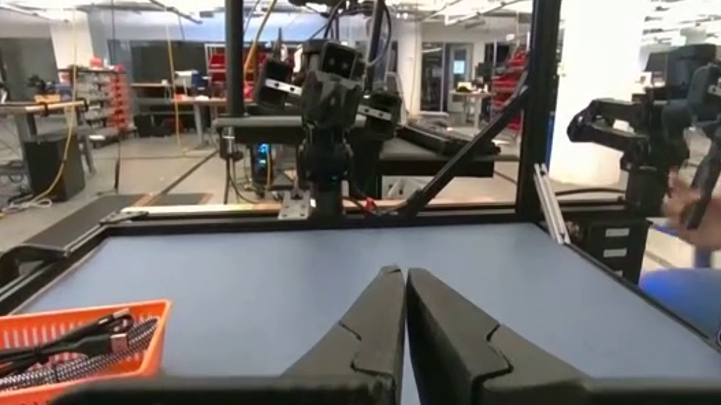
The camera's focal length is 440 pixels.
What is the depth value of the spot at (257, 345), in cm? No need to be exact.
38

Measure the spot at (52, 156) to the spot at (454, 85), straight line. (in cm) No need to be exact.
327

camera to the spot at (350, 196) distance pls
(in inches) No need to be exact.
29

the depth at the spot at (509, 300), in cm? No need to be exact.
45

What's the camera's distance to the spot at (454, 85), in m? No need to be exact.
3.92

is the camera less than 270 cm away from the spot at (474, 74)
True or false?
False.

